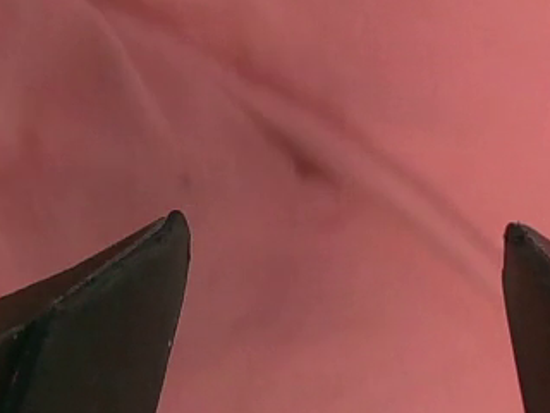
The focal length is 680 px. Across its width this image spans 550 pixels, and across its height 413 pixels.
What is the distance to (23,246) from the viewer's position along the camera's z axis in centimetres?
24.7

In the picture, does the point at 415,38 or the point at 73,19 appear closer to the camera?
the point at 73,19

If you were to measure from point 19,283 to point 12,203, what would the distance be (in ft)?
0.092

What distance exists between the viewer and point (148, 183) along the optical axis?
0.257 m

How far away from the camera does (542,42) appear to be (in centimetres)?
31.0

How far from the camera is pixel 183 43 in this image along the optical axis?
0.249 m

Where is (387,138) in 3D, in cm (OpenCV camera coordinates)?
(4.9, -3.0, 29.0)

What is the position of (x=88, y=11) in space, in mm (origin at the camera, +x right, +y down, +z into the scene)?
(-63, -66, 234)

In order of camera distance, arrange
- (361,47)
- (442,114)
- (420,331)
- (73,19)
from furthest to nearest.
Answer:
(420,331), (442,114), (361,47), (73,19)

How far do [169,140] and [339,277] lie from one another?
0.314ft

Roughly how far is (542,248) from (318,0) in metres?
0.174

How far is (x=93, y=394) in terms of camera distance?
10.8 cm

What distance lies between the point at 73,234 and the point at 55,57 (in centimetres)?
6.2

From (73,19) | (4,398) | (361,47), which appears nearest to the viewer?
(4,398)

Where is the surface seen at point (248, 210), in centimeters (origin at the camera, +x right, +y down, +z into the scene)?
(-1.0, 0.1, 27.4)

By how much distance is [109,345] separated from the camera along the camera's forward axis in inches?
4.43

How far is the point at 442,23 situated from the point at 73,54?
6.06 inches

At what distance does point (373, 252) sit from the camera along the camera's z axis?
0.299 m

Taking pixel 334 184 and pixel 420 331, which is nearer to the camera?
pixel 334 184

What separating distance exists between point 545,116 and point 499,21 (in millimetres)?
56

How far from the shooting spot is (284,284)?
28.7cm

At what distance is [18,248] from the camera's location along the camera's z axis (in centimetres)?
24.6

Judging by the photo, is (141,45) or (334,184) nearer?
(141,45)
